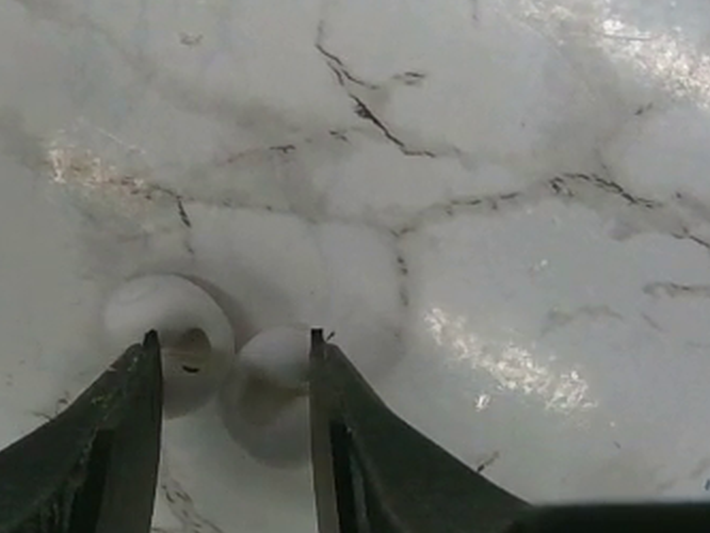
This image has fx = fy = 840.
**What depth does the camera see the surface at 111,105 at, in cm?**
Roughly 14.8 centimetres.

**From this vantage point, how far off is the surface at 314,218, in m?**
Its depth is about 0.156 metres.

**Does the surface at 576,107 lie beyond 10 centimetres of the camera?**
Yes

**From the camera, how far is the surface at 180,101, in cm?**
14.8 centimetres.

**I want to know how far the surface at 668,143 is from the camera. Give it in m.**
Approximately 0.154 metres.

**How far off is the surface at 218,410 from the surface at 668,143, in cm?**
Approximately 9.8 centimetres.

